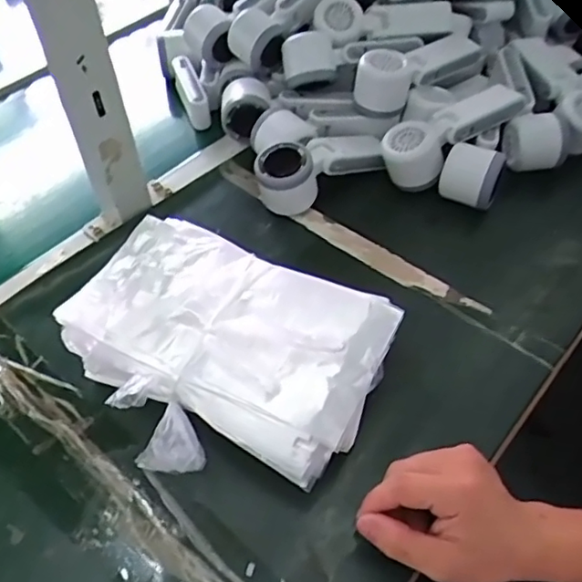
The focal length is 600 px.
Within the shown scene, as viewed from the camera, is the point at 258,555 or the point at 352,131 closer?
the point at 258,555

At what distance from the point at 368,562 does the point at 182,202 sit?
0.40 metres

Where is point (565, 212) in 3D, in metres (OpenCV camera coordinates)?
(0.291, -0.084, 0.643)

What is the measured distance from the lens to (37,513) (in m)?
0.44

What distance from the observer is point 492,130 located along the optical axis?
0.65 m

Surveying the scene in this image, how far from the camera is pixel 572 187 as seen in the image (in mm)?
656

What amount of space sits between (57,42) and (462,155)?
395mm

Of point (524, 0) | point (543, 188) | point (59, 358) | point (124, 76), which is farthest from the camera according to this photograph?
point (124, 76)

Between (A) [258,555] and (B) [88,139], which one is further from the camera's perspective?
(B) [88,139]

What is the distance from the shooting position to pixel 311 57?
696 mm

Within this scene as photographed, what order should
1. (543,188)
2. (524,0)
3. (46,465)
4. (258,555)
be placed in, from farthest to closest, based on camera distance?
(524,0)
(543,188)
(46,465)
(258,555)

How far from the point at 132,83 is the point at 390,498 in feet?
2.72

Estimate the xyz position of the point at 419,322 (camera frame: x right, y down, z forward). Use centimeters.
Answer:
(11.8, 2.9, 55.7)

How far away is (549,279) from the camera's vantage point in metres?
0.56

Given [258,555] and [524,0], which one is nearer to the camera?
[258,555]

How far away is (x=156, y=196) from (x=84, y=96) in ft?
0.51

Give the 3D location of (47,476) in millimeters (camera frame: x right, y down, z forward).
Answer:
(-184, 141, 459)

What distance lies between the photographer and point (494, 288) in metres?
0.57

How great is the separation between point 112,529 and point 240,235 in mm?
303

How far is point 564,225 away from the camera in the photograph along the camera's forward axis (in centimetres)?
63.7

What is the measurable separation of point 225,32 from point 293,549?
22.91 inches

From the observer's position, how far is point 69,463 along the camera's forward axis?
46.1 cm

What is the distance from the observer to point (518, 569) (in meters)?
0.39
